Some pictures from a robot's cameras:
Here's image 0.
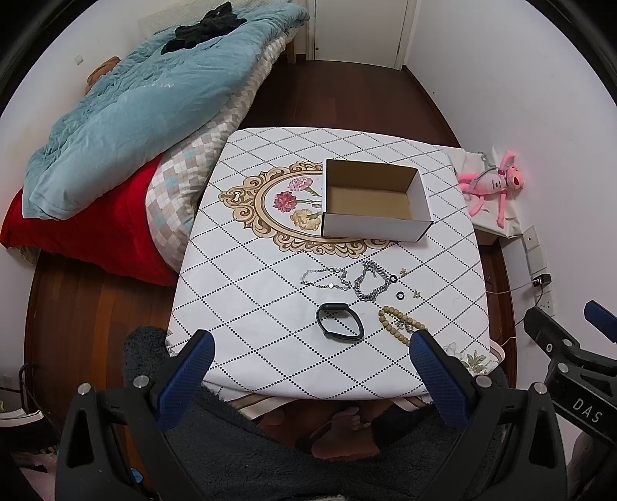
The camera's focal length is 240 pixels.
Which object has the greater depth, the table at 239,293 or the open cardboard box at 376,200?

open cardboard box

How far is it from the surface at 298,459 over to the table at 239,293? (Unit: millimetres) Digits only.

273

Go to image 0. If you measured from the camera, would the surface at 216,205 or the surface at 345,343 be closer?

surface at 345,343

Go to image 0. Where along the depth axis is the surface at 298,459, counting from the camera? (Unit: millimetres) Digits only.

243

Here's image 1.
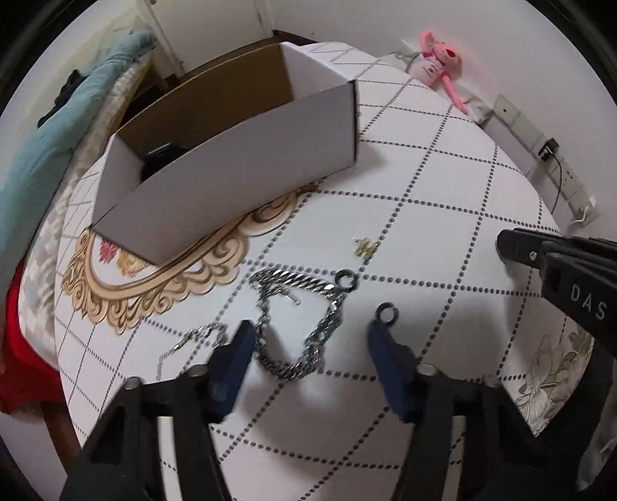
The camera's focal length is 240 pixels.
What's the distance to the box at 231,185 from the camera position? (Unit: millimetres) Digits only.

133

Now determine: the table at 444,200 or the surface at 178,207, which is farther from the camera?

table at 444,200

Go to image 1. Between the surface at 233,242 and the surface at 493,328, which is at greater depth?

surface at 233,242

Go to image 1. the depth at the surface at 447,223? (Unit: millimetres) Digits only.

140

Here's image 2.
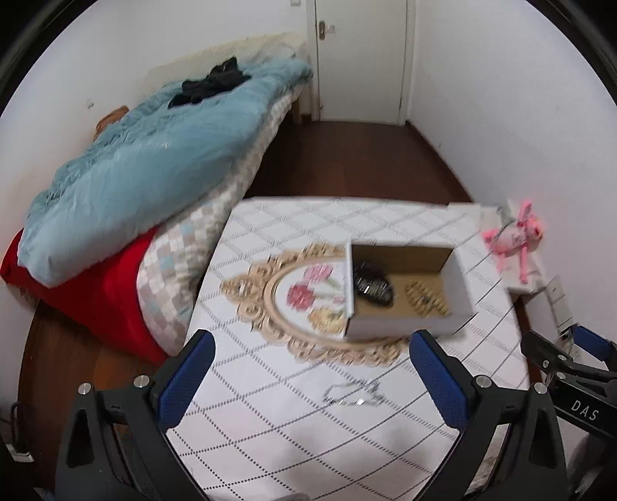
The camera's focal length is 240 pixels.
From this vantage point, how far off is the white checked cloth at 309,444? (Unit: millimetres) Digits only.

231

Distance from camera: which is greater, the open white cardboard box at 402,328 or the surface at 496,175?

surface at 496,175

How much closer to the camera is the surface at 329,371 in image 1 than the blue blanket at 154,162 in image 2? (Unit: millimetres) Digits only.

258

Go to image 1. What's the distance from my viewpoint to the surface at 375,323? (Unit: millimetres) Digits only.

111

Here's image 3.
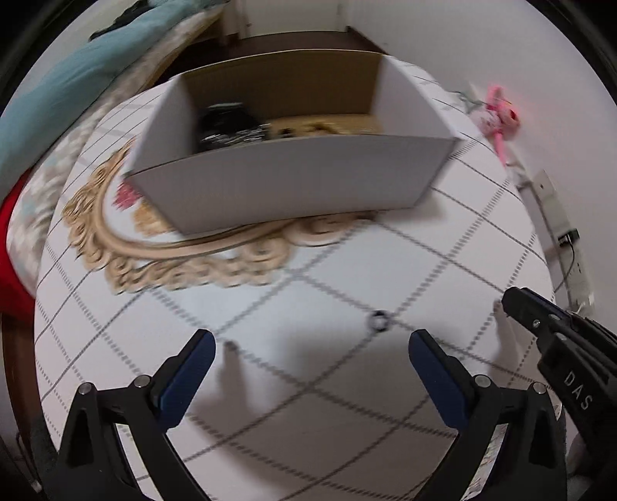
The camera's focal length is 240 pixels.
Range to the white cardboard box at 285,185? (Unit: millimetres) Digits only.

122

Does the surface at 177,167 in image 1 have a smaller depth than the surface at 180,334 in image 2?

yes

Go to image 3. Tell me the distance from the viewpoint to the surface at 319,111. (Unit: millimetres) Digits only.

191

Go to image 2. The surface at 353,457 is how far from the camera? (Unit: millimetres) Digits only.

216

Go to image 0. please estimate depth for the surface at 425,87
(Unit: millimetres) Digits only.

1334

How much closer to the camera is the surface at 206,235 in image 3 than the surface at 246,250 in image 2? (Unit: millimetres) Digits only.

275

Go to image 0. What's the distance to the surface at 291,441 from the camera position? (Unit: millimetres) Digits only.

603

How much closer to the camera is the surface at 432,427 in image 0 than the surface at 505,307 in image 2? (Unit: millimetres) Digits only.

45

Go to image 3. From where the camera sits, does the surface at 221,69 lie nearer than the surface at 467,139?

yes

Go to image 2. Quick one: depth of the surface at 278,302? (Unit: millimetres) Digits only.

360

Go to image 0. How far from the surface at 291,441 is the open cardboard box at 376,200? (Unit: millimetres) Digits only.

745

